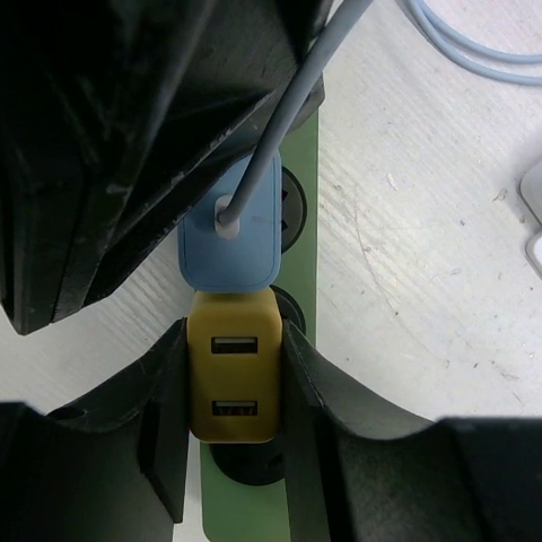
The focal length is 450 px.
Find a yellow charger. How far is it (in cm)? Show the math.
Position in the image: (234, 328)
Endpoints: (189, 365), (279, 365)
Apparent size = 279 - 189 = 90 px
Real size ~ 2.5 cm
Depth = focal length * real size / apparent size = 450 * 2.5 / 90 = 12.5 cm
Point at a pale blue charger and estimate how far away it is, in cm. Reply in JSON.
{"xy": [242, 264], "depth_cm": 11.5}
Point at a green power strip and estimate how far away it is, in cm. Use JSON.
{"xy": [238, 513], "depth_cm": 17.4}
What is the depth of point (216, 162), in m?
0.095
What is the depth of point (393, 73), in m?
0.180
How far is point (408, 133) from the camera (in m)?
0.184
